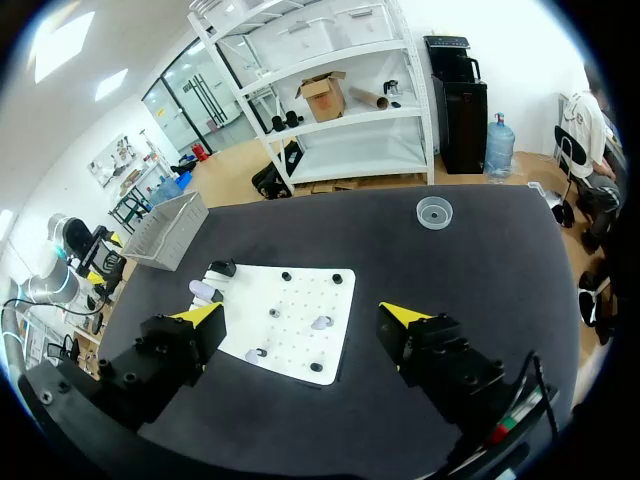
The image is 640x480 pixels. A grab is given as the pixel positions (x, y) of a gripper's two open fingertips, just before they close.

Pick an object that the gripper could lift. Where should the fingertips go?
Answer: [[216, 281], [226, 260]]

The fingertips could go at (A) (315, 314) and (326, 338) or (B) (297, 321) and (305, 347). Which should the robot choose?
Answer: A

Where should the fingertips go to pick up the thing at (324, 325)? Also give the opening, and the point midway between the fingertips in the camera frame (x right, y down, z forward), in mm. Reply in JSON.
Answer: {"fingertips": [[317, 312], [328, 337]], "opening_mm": 39, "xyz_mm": [19, 114, 247]}

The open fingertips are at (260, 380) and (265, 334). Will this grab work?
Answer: Yes

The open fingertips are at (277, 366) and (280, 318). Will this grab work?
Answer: No

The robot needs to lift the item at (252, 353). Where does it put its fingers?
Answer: [[252, 345], [270, 369]]

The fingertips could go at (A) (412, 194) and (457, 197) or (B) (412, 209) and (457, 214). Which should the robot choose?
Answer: B

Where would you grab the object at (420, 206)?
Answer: [[410, 210], [458, 216]]

